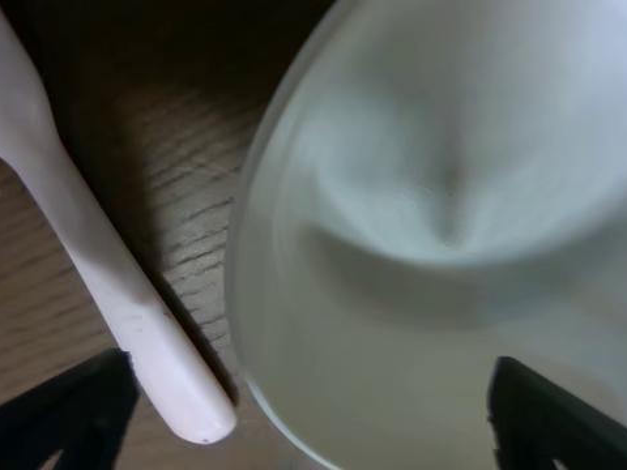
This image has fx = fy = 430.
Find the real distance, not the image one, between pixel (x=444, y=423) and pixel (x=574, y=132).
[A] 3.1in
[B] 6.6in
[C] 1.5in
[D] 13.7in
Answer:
A
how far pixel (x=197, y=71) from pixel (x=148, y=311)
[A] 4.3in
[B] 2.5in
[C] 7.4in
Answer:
B
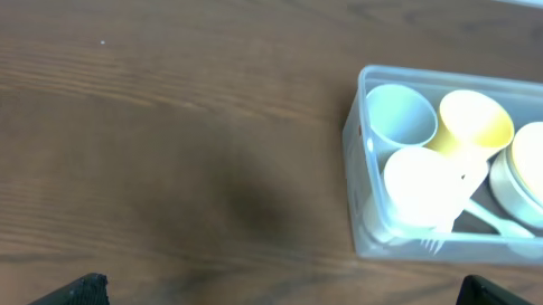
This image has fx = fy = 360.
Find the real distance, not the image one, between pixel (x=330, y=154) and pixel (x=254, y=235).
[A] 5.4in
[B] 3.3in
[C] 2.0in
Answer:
A
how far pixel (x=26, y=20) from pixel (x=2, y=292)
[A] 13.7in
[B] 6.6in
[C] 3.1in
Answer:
A
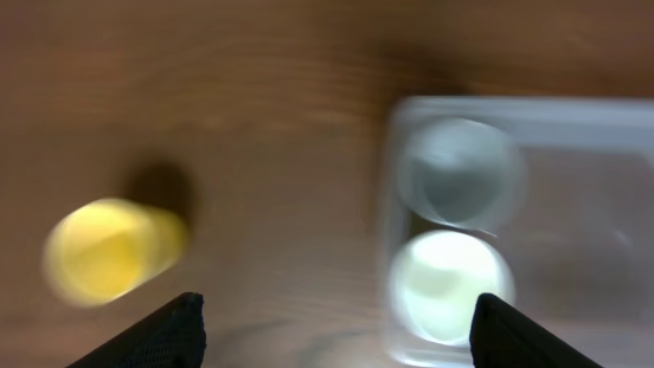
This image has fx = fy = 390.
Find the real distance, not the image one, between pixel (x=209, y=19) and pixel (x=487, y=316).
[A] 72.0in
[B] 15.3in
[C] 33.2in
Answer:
B
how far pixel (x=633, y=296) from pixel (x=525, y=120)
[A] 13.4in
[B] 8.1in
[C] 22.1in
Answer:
B
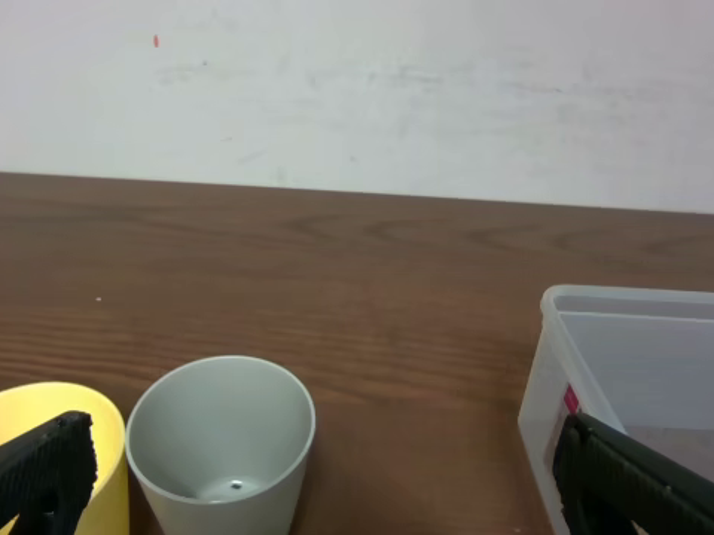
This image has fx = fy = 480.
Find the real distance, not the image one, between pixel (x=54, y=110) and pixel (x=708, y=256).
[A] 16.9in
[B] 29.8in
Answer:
B
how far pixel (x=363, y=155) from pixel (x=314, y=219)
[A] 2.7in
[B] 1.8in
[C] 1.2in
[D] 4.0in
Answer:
D
